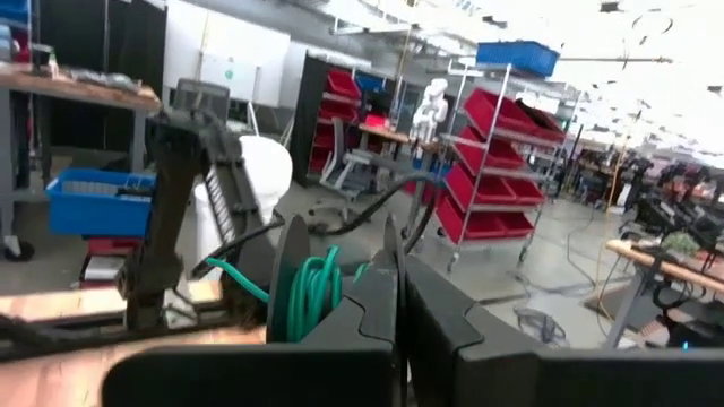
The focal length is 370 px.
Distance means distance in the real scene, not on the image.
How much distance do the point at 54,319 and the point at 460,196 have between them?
2.905m

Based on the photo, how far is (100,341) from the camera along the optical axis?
0.583 m

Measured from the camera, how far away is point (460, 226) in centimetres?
316.2

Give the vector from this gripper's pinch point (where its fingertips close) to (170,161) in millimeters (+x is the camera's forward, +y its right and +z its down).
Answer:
(353, -256, -75)

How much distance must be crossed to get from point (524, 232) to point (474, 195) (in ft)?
2.823

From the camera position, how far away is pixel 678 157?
4.500 meters

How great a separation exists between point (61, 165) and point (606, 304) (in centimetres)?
460.7

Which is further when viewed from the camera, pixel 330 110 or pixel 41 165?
pixel 330 110

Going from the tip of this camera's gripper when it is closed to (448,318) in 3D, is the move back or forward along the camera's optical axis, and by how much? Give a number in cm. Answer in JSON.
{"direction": "back", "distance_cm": 4.2}

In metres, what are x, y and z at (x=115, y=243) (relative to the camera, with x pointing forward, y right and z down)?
(1.830, -1.249, 0.193)

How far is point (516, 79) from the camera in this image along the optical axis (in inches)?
123.40

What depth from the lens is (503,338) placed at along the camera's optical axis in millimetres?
60

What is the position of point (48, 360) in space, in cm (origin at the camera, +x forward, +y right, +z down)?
(54.4, -47.3, 23.2)

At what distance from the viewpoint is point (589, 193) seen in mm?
5117

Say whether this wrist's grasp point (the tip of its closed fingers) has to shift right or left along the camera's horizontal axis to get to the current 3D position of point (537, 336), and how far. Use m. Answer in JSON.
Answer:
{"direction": "right", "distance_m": 1.130}

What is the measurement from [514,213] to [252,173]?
8.755ft

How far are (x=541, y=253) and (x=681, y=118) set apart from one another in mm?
2472

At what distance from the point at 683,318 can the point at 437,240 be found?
6.025 ft

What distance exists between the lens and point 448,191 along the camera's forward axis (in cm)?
335.1

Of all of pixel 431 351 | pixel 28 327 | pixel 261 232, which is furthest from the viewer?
pixel 28 327

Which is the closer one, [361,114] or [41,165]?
[41,165]

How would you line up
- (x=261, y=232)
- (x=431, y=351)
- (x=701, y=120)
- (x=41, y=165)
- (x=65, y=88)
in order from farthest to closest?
(x=701, y=120) → (x=41, y=165) → (x=65, y=88) → (x=261, y=232) → (x=431, y=351)

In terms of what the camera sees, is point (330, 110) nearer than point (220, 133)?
No

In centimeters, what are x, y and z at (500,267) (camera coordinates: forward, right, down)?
(346.0, 129.5, 58.7)

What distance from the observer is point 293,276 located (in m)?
0.109

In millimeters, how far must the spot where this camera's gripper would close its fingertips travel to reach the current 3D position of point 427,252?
3379

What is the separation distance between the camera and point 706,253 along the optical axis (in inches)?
73.91
